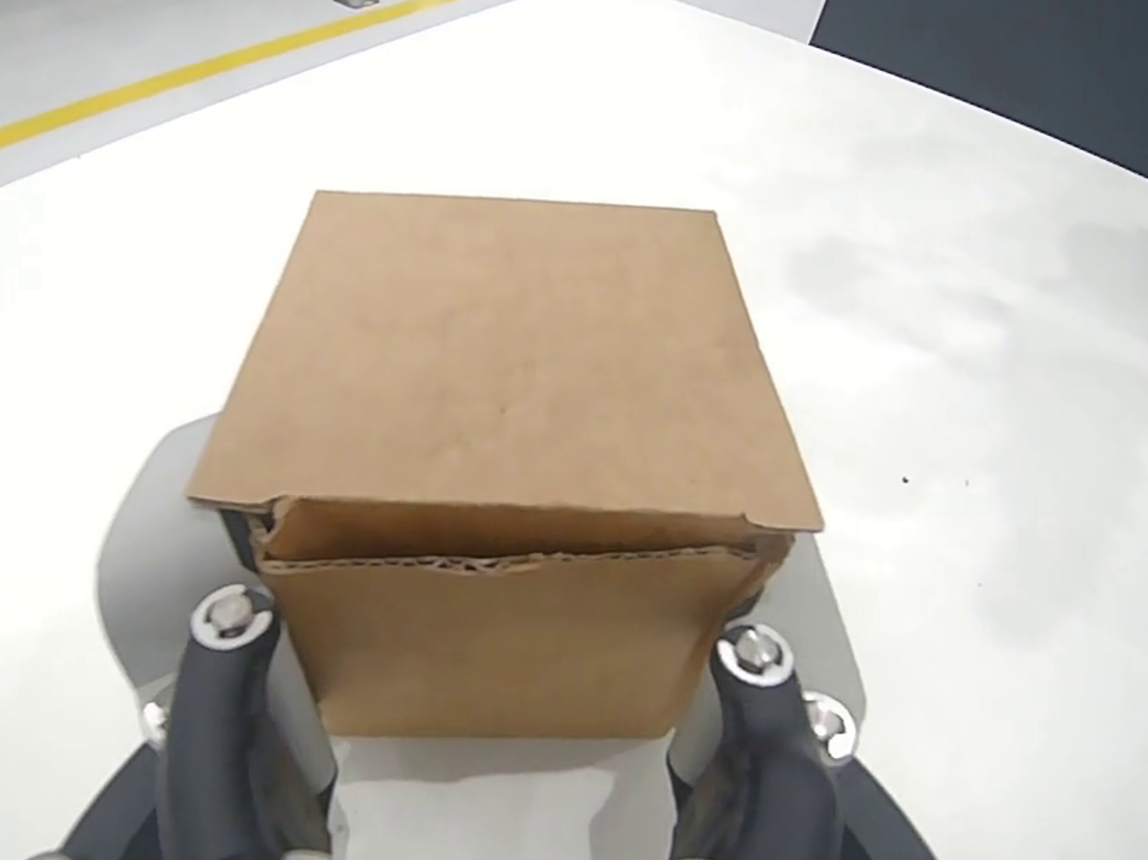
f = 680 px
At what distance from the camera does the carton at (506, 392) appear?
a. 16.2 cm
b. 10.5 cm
b
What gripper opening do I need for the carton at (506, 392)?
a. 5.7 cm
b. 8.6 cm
b
